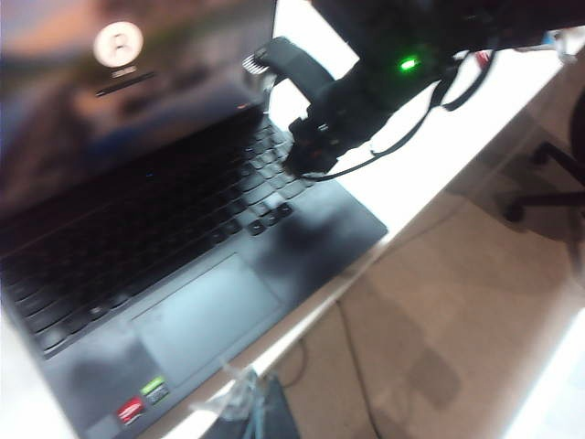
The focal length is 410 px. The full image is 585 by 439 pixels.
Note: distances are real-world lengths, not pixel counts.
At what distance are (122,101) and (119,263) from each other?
15.6 cm

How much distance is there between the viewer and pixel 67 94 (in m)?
0.35

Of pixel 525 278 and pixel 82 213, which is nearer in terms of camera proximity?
pixel 82 213

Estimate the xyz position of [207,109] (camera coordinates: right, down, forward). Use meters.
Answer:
(-0.107, -0.129, 0.482)

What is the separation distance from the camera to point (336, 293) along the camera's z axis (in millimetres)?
452

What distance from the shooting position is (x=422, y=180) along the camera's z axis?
56.6 centimetres

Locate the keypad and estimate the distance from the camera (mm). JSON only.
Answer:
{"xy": [265, 197], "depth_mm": 486}

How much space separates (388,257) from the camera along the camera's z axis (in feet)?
4.63

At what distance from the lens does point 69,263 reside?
0.40m

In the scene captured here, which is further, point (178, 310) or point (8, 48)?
point (178, 310)

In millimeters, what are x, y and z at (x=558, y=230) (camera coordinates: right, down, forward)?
(1001, 39, 1615)

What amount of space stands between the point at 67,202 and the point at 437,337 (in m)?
1.14

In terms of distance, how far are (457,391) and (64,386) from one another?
112.1 cm

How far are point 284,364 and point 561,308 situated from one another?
96.8 centimetres

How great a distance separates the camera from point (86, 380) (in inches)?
13.68

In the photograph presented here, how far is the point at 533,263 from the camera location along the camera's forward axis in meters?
1.50

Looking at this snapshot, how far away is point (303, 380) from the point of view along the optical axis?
3.737ft

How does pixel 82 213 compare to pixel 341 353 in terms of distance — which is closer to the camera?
pixel 82 213
